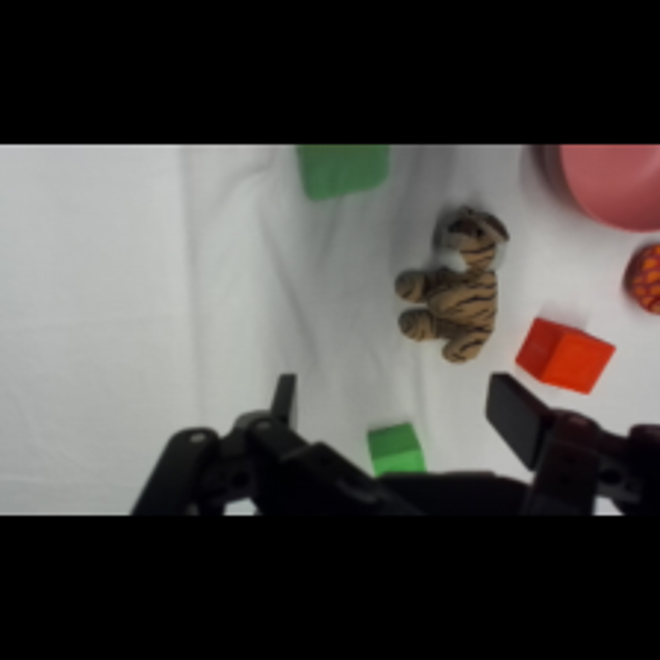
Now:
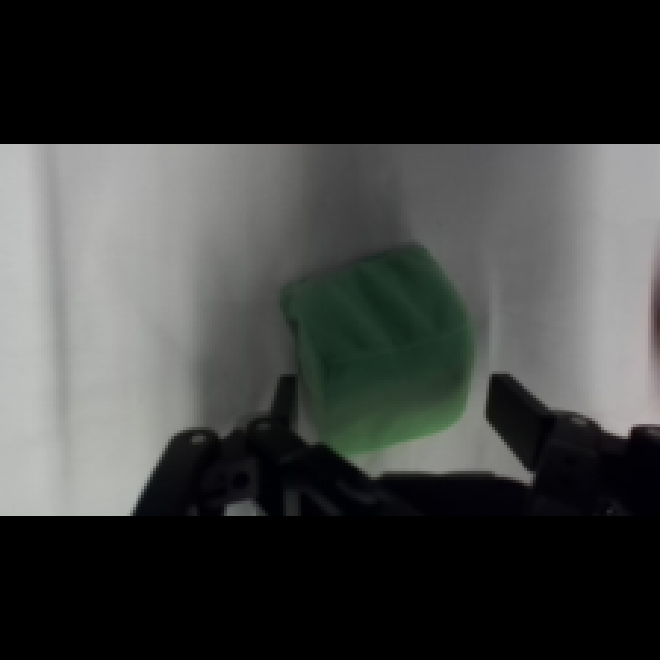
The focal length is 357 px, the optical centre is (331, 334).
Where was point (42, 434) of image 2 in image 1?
[166, 170]
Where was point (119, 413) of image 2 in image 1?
[203, 163]
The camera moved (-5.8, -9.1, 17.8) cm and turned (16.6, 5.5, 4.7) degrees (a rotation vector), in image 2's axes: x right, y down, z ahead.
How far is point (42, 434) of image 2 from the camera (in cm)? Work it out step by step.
In image 1: (166, 170)
Lens distortion: small
Corrected for the turn = (166, 170) rotated by (-16.6, -5.5, -4.7) degrees = (129, 293)
Disparity in y = 293 - 434 = -141 px
Pixels from centre = 293 - 334 = -41 px
Depth = (focal length * move down - pixels from centre * move ahead) / disparity = (357 * (-9.1) - (-41) * 17.8) / (-141) = (-3248.7 - (-729.8)) / (-141) = -2518.9 / (-141) = 17.9 cm
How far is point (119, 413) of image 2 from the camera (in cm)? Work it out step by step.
In image 1: (203, 163)
Lens distortion: small
Corrected for the turn = (203, 163) rotated by (-16.6, -5.5, -4.7) degrees = (167, 285)
Disparity in y = 285 - 413 = -128 px
Pixels from centre = 285 - 334 = -49 px
Depth = (focal length * move down - pixels from centre * move ahead) / disparity = (357 * (-9.1) - (-49) * 17.8) / (-128) = (-3248.7 - (-872.2)) / (-128) = -2376.5 / (-128) = 18.6 cm
